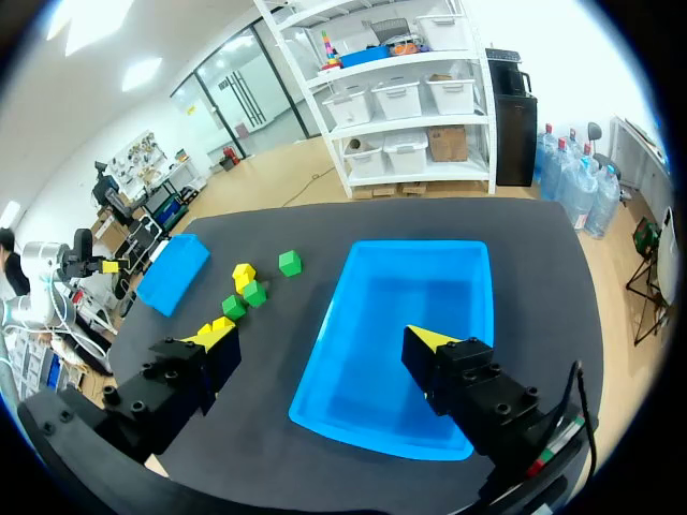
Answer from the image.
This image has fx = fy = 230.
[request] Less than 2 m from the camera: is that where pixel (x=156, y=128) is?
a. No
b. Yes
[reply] a
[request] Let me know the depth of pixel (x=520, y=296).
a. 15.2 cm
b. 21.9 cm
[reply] b
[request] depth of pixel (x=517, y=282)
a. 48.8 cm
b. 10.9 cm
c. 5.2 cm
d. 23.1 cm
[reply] d
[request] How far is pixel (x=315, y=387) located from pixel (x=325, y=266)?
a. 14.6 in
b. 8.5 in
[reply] b
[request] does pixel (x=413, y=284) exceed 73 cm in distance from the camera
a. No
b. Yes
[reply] a
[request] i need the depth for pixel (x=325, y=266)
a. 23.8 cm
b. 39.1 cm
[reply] b
